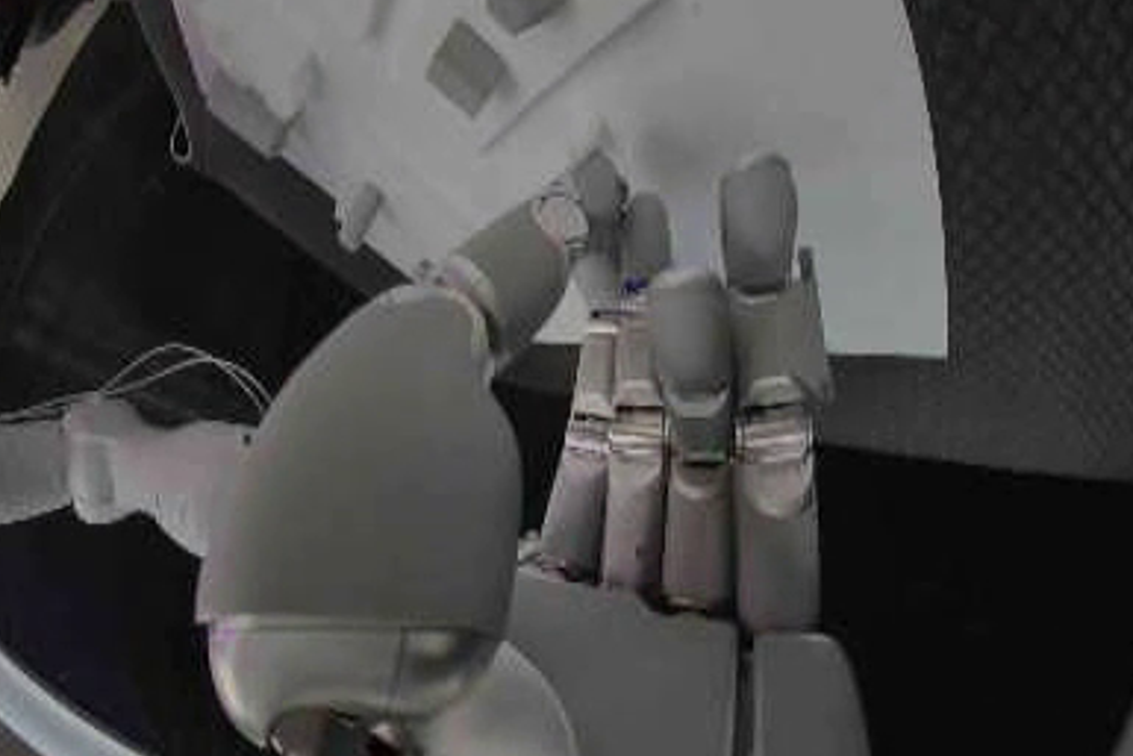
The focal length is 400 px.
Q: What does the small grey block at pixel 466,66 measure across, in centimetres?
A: 2.1 cm.
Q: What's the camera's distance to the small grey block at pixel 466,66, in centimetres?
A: 11.5 cm.
